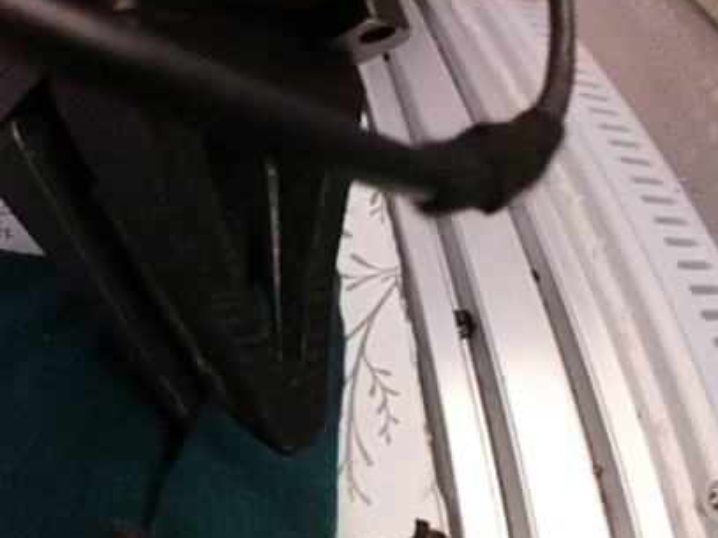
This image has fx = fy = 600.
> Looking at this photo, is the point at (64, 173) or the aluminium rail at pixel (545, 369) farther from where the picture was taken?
The aluminium rail at pixel (545, 369).
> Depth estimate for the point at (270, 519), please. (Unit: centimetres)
I'd say 9.9 centimetres.
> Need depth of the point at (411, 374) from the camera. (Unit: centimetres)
That's 15.4 centimetres.
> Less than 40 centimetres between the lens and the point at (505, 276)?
Yes
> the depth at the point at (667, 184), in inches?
It's 8.9 inches away.
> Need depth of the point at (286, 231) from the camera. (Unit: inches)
The camera is 4.7 inches from the point at (286, 231).
